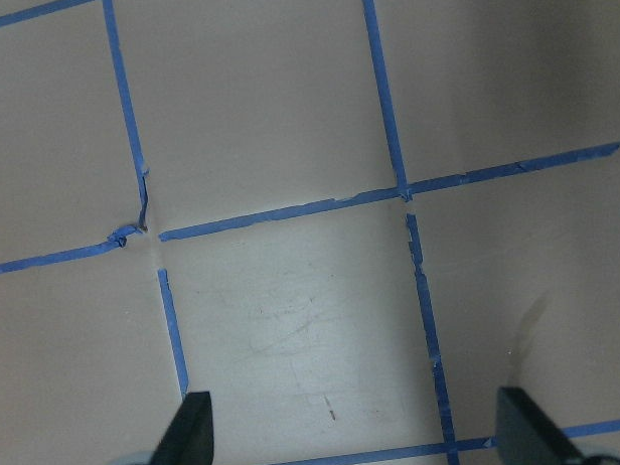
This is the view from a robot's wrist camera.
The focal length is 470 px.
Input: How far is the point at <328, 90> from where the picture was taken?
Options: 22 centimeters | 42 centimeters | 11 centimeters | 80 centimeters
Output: 42 centimeters
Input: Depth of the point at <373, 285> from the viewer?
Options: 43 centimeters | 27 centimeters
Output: 43 centimeters
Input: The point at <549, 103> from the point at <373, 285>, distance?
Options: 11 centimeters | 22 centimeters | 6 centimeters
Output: 22 centimeters
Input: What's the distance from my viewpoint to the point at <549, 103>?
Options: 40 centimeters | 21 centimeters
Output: 40 centimeters
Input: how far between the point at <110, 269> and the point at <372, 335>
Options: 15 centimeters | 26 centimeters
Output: 26 centimeters
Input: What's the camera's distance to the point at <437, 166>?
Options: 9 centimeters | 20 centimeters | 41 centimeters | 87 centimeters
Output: 41 centimeters
